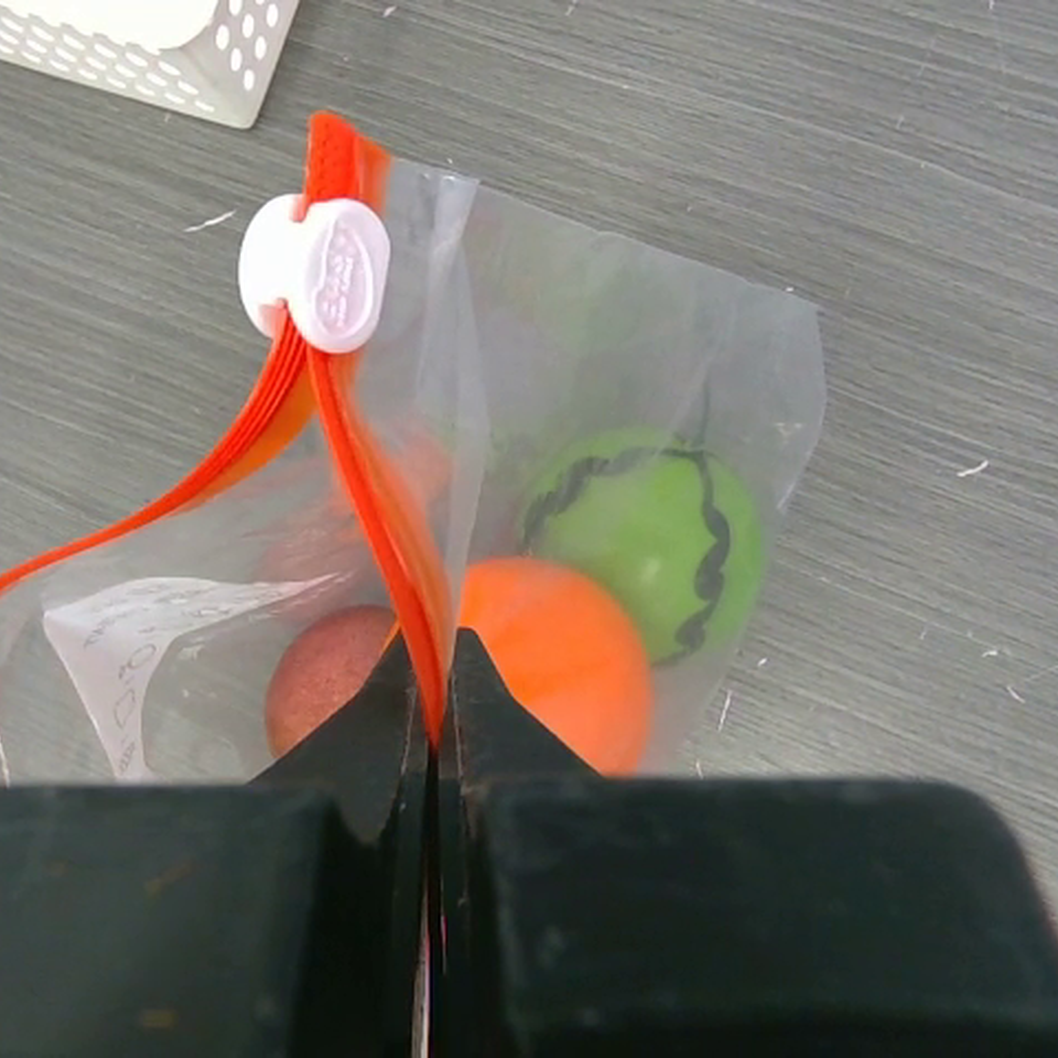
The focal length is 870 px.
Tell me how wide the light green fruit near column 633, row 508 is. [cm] About 6.9 centimetres.
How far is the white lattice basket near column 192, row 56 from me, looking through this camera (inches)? It's roughly 12.6 inches from the lens.
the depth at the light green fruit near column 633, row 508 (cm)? It's about 35.5 centimetres away.
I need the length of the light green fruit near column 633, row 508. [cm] Around 9.9 centimetres long.
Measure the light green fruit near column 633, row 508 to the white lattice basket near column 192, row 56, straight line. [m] About 0.243 metres.
